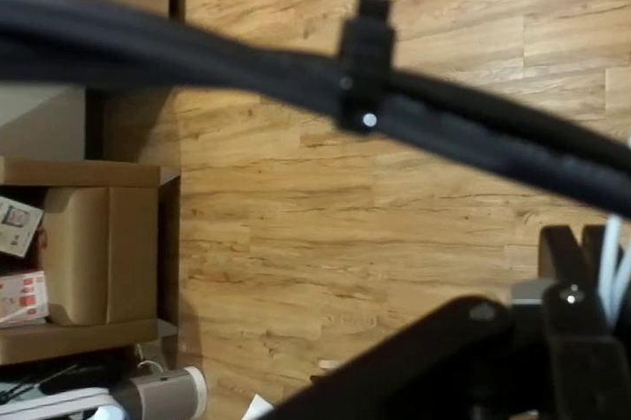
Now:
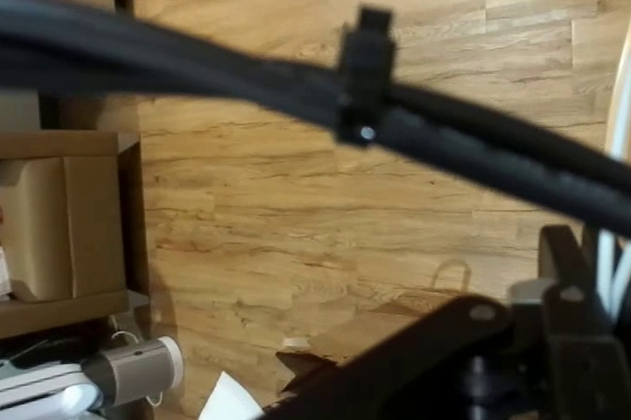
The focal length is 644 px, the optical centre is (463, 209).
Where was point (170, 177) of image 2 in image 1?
[207, 210]
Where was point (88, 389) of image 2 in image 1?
[115, 412]
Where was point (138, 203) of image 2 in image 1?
[174, 235]
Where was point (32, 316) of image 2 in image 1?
[66, 340]
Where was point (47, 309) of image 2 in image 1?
[81, 333]
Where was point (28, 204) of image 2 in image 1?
[72, 230]
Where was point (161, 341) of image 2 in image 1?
[186, 370]
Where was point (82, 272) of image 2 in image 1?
[116, 298]
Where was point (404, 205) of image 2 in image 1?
[437, 239]
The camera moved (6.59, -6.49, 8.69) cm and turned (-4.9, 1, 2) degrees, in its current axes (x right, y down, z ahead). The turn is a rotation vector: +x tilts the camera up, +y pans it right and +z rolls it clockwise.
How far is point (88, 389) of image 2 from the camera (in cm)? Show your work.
Match in image 1: (115, 412)
Lens distortion: small
Corrected for the turn = (115, 412) rotated by (4.9, -1, -2) degrees = (115, 366)
Parallax in x = 115 − 88 = 27 px
Pixels from centre = 115 − 463 = -348 px
Depth = (focal length × move right − pixels from centre × move ahead) / parallax = (644 × 6.59 − (-348) × 8.69) / 27 = (4243.96 − (-3024.12)) / 27 = 7268.08 / 27 = 269.2 cm
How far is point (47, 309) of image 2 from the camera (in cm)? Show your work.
Match in image 1: (81, 333)
Lens distortion: small
Corrected for the turn = (81, 333) rotated by (4.9, -1, -2) degrees = (75, 291)
Parallax in x = 75 − 47 = 28 px
Pixels from centre = 75 − 463 = -388 px
Depth = (focal length × move right − pixels from centre × move ahead) / parallax = (644 × 6.59 − (-388) × 8.69) / 28 = (4243.96 − (-3371.72)) / 28 = 7615.68 / 28 = 272.0 cm
